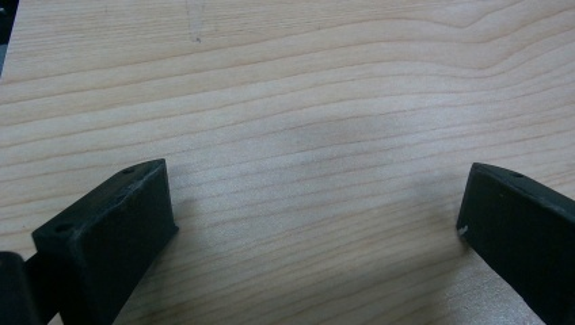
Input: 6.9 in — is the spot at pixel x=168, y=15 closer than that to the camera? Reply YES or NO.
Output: YES
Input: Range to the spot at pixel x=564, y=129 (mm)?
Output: 113
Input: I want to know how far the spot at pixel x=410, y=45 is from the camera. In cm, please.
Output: 13.1
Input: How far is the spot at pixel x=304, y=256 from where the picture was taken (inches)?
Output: 3.7
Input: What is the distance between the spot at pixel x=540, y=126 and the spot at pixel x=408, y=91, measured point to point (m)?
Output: 0.051
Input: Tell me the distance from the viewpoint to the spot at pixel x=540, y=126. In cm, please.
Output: 11.3
